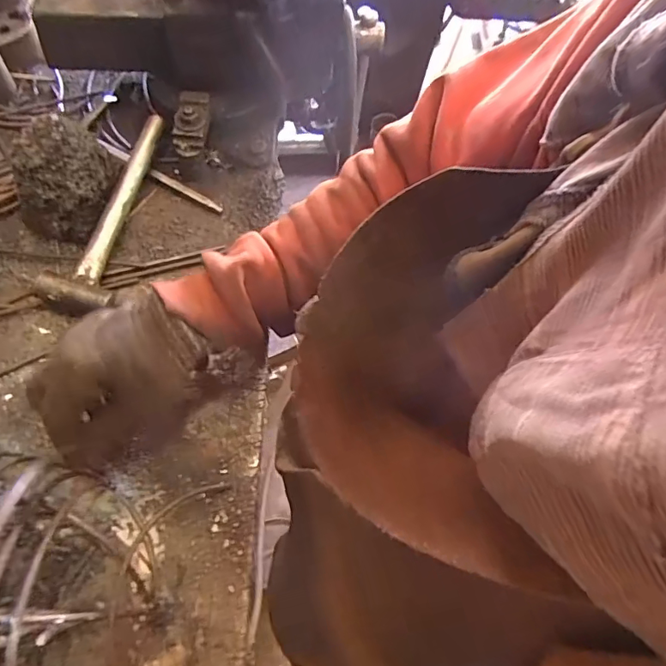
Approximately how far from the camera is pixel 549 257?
0.190m

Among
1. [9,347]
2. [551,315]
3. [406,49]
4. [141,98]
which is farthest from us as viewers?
[406,49]

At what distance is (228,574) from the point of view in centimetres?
39.4

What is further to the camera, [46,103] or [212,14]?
[46,103]

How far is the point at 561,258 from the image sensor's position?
0.184m

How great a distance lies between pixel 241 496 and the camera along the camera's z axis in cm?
42.3

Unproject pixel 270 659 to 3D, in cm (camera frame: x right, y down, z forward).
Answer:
(-14.6, 73.1, 111.7)

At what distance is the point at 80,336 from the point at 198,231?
0.228 metres

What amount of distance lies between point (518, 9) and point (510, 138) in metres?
0.934

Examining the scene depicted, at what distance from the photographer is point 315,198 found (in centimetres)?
37.3

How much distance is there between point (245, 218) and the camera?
54.0cm

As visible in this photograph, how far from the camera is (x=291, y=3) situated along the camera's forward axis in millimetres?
471

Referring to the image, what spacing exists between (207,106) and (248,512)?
0.424 metres

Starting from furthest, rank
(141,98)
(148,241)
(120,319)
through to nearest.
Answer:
1. (141,98)
2. (148,241)
3. (120,319)

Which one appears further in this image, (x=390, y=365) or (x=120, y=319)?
(x=120, y=319)

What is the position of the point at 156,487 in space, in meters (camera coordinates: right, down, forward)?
(-0.156, 0.135, 0.420)

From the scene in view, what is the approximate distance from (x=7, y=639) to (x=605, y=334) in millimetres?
353

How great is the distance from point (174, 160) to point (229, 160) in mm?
67

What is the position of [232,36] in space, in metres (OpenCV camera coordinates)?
(-0.109, -0.316, 0.493)

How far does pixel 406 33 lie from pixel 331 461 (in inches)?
50.15

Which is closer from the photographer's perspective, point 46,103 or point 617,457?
point 617,457

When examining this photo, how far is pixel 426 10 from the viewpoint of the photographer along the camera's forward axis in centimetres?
116.2

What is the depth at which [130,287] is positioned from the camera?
49.6 cm
